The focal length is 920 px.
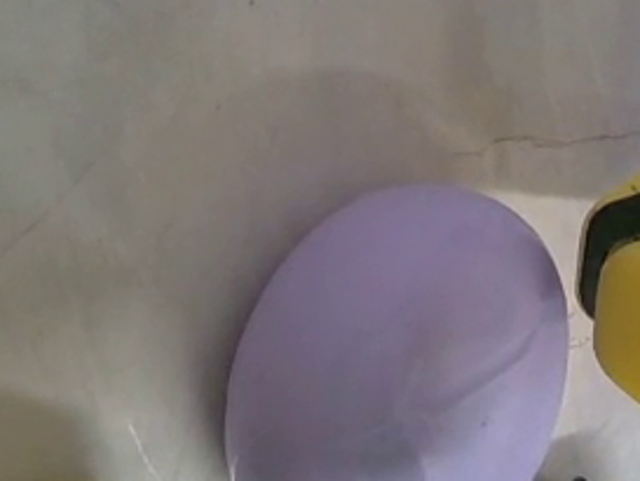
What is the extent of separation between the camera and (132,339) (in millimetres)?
95

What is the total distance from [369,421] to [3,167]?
43mm

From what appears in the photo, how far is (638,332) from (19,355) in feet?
0.211

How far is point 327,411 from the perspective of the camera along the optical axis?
0.094 metres

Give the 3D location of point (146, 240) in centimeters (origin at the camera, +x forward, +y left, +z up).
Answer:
(9.4, 1.7, 0.0)

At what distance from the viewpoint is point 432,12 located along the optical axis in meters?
0.116

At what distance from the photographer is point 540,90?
0.448 ft

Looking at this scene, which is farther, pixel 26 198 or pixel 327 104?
pixel 327 104

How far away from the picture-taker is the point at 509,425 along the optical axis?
0.340 ft

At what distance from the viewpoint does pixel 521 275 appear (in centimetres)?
10.6

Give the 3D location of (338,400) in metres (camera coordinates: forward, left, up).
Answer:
(0.094, -0.002, -0.016)

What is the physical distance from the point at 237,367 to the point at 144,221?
0.76 inches

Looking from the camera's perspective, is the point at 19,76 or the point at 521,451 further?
the point at 521,451

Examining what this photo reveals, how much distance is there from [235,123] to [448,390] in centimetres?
3.6

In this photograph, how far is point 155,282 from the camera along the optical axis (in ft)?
0.313

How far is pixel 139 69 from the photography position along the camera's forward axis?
0.088m

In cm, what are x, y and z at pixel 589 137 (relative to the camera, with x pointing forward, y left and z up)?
(15.0, -4.4, 1.7)

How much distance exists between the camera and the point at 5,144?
0.081m
